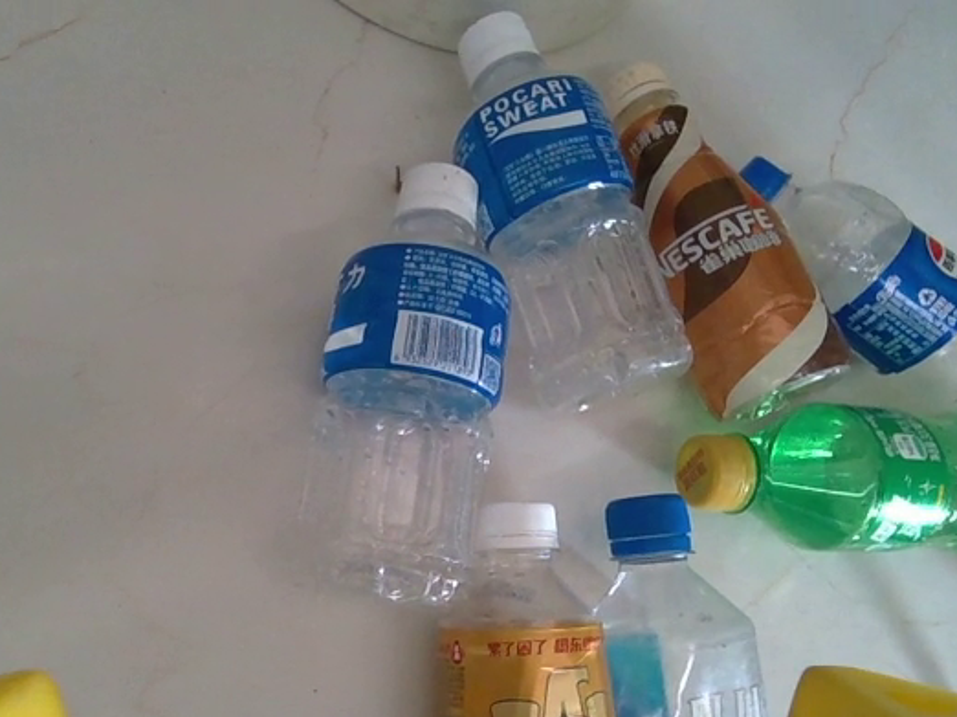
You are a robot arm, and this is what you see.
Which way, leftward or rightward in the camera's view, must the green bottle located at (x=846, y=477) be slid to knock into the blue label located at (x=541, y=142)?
leftward
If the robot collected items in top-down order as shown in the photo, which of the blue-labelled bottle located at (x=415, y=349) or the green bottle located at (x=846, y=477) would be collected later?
the green bottle
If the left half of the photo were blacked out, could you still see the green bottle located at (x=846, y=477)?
yes
